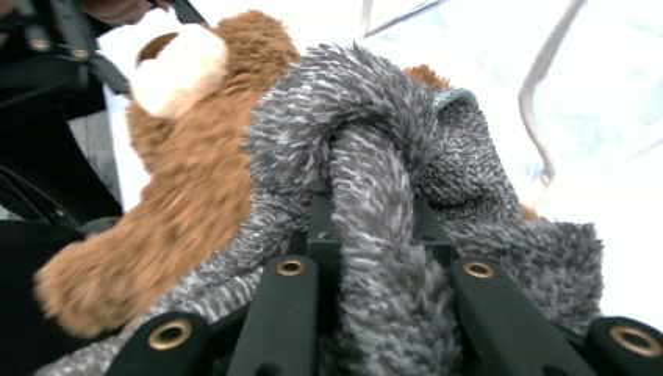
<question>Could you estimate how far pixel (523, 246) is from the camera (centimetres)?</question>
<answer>9.3 centimetres</answer>
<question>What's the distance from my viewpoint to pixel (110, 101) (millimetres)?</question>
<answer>385 millimetres</answer>
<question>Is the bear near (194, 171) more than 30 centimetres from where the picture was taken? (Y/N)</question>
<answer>N</answer>
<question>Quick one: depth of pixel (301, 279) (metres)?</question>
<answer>0.067 metres</answer>
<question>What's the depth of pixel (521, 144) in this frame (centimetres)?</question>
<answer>24.1 centimetres</answer>
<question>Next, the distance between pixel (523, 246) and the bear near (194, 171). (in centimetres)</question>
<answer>15.7 centimetres</answer>
